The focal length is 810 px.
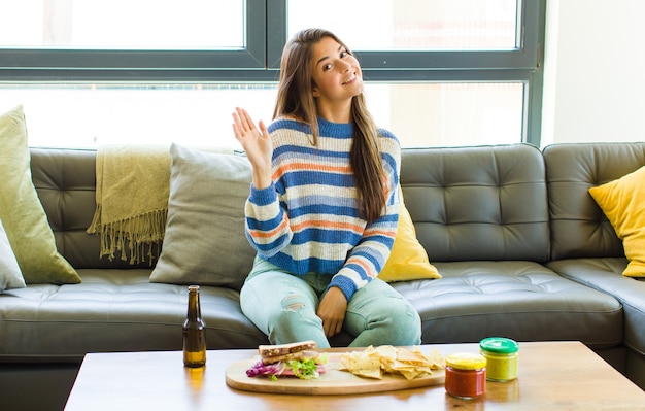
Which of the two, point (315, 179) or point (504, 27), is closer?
point (315, 179)

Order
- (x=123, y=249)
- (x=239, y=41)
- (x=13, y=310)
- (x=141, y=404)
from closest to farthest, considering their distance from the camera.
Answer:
(x=141, y=404)
(x=13, y=310)
(x=123, y=249)
(x=239, y=41)

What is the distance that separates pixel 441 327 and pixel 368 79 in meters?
1.34

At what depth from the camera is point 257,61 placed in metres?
3.20

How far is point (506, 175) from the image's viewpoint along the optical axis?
296 centimetres

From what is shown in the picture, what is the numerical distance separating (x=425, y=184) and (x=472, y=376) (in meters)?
1.49

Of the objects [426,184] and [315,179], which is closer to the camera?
[315,179]

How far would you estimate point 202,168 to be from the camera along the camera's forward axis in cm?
267

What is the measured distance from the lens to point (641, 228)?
2770 mm

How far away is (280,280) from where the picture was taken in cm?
217

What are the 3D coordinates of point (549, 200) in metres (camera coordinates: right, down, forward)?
(0.83, -0.02, 2.97)

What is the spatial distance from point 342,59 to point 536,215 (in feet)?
3.33

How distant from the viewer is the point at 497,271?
8.91ft

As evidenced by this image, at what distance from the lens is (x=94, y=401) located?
1479mm

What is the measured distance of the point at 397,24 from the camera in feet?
10.9

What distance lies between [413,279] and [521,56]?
48.6 inches

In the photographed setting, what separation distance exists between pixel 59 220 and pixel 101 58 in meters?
0.73

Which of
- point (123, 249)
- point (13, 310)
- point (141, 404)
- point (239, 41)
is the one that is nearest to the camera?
point (141, 404)

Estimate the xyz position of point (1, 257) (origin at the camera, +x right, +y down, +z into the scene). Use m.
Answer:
(-0.93, 0.15, 2.34)

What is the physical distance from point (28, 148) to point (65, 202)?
21 cm

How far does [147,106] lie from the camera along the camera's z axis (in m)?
3.24

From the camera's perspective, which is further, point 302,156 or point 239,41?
point 239,41

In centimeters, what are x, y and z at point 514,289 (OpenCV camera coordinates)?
(58, 25, 243)
